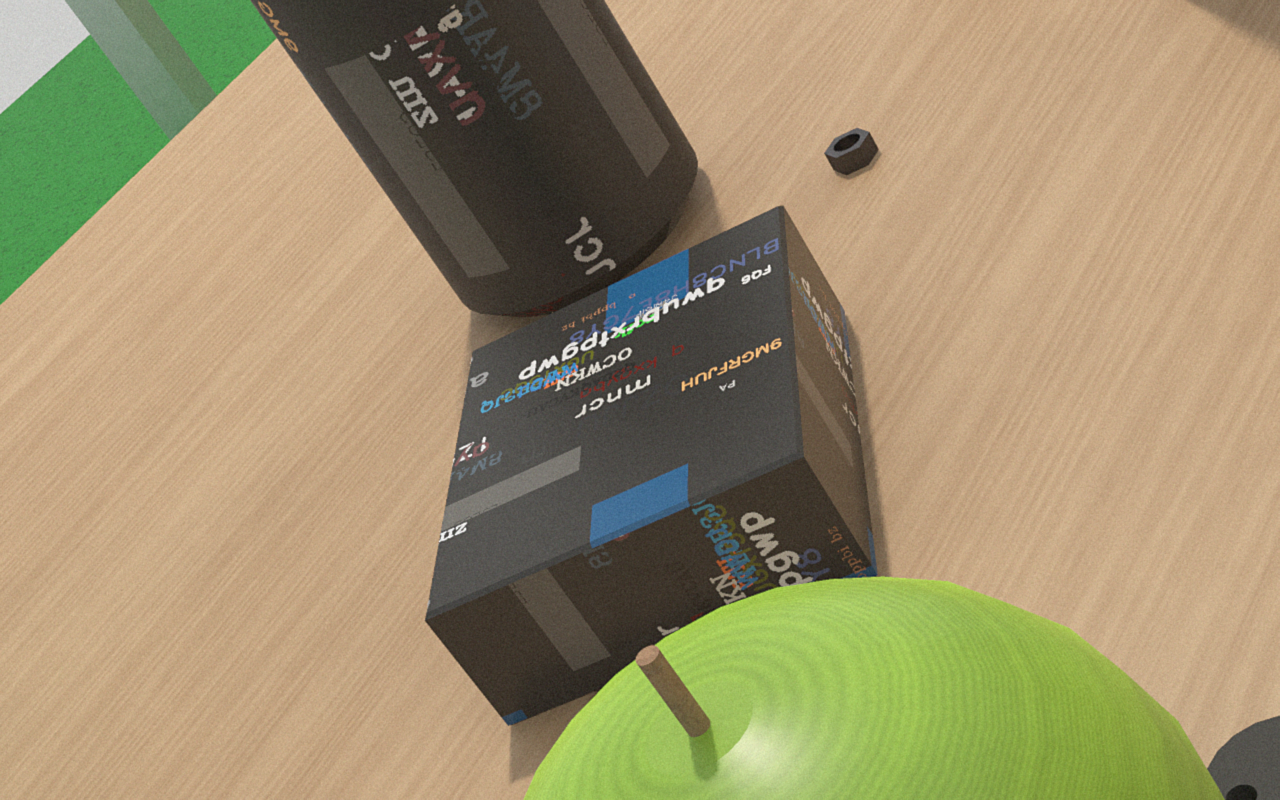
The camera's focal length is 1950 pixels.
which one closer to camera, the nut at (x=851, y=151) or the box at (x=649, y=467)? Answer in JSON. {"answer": "box"}
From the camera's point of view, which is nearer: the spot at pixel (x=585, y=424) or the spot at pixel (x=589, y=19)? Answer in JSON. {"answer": "spot at pixel (x=585, y=424)"}
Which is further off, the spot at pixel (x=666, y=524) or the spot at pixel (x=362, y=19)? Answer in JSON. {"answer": "spot at pixel (x=362, y=19)"}
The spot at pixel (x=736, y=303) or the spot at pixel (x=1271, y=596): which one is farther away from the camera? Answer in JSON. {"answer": "spot at pixel (x=736, y=303)"}
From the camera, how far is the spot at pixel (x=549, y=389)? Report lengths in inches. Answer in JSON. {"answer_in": 14.2}
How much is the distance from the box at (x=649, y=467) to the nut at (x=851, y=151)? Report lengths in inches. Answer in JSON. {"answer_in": 5.2}
